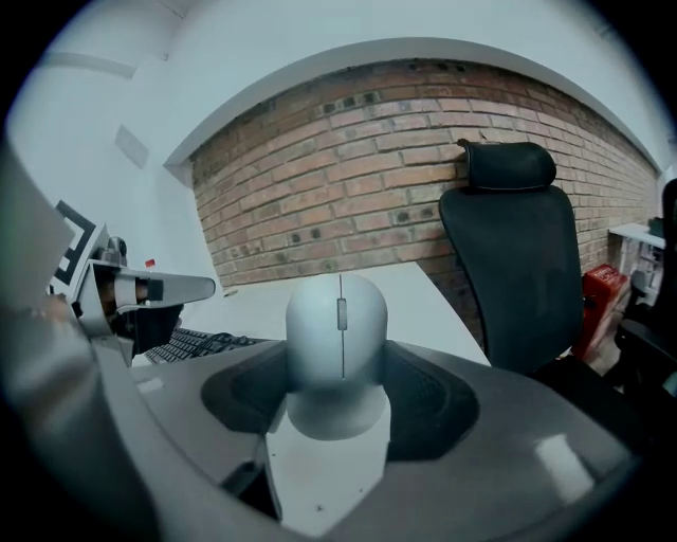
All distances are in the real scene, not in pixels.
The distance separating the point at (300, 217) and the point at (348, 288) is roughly 49 cm.
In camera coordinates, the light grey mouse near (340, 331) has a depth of 8 cm.
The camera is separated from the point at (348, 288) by 9 cm.
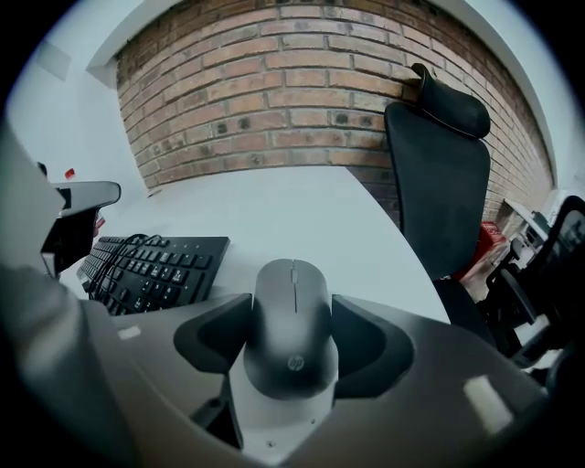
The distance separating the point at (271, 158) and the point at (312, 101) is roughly 21 cm.
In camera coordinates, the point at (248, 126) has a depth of 35 cm.
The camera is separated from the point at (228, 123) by 34 cm.
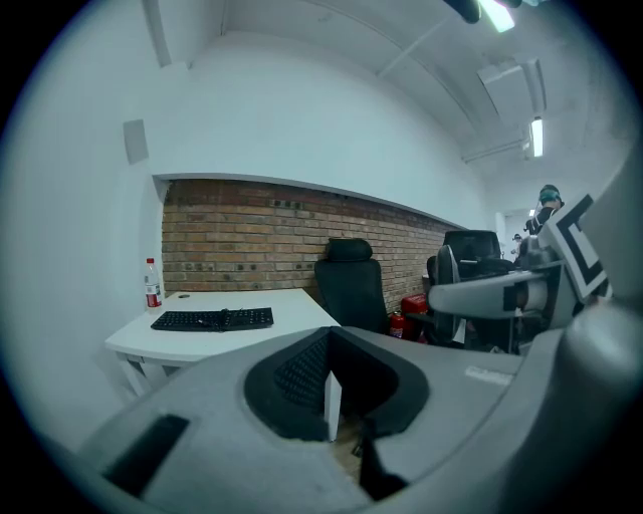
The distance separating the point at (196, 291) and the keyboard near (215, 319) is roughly 49 cm.
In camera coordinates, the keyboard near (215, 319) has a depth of 44 cm.
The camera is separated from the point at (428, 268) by 89 cm.
